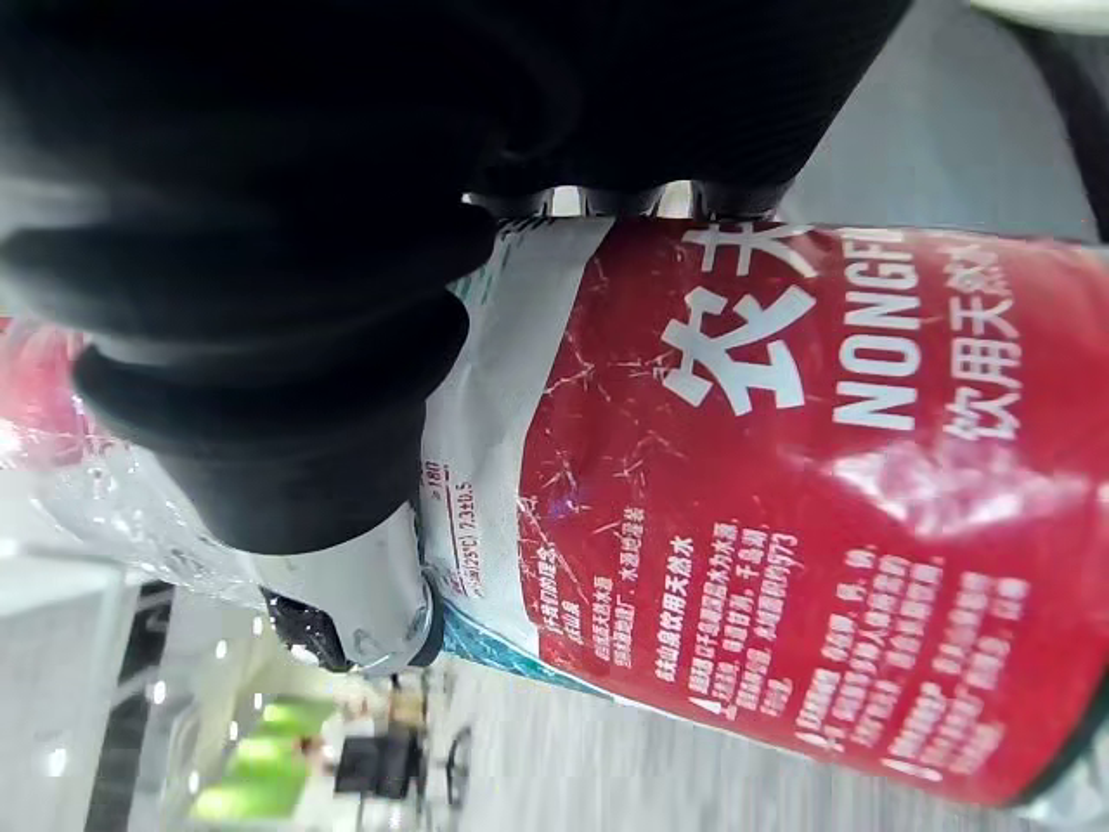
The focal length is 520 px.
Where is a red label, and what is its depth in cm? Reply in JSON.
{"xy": [815, 489], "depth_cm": 5.6}
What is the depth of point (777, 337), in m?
0.060
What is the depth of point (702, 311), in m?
0.064
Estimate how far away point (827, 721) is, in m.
0.063
